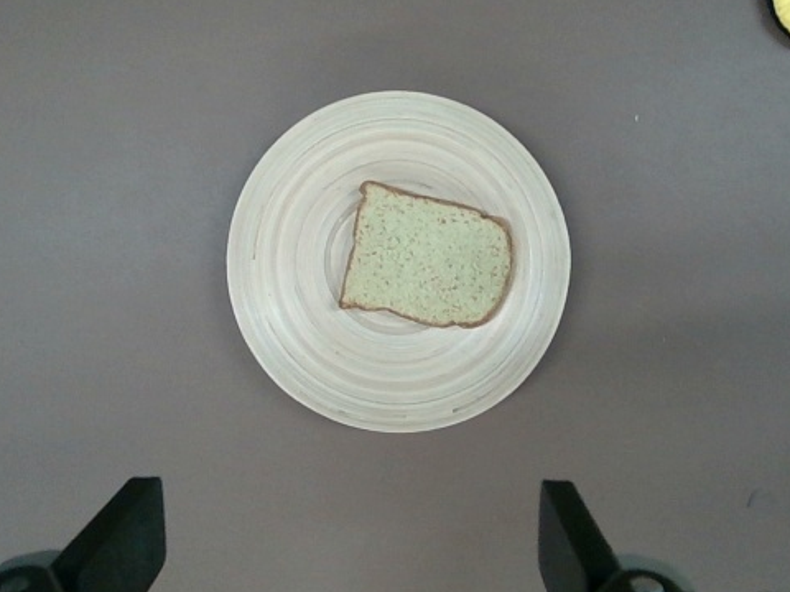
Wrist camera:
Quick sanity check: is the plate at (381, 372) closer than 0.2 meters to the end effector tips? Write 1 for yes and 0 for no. 0
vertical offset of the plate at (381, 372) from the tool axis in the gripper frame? down 0.063 meters
